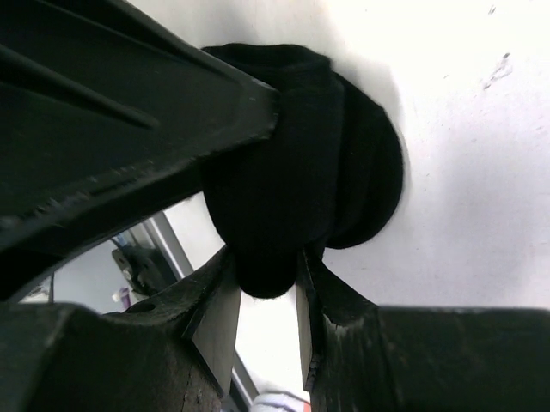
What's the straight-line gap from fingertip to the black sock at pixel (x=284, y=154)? 0.054 m
